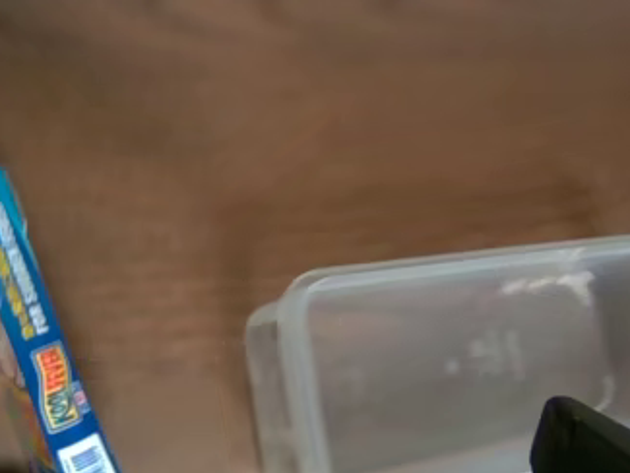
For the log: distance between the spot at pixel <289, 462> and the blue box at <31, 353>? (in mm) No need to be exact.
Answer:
~177 millimetres.
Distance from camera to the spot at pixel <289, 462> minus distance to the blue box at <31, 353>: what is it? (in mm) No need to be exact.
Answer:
~123 millimetres.
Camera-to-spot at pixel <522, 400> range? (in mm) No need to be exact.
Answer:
~479 millimetres.
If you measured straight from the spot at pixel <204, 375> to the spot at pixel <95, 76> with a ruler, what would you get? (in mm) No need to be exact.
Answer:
~201 millimetres.
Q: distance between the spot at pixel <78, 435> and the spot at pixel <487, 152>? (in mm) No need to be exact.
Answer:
~386 millimetres.
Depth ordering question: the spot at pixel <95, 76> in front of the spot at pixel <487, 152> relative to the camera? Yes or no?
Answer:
Yes.
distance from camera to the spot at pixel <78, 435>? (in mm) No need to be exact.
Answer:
~245 millimetres.
